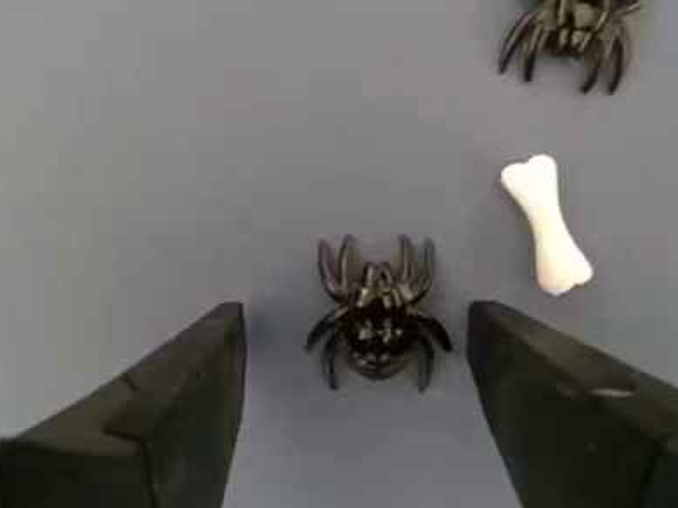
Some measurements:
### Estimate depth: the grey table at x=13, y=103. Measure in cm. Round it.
Approximately 11 cm.

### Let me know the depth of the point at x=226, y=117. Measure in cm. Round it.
Approximately 11 cm.

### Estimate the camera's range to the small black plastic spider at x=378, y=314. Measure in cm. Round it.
Approximately 11 cm.

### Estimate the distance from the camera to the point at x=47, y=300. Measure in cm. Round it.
Approximately 11 cm.

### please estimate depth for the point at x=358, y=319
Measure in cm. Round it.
Approximately 11 cm.

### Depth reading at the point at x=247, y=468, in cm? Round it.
Approximately 11 cm.

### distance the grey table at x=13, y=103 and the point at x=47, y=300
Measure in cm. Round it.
Approximately 4 cm.

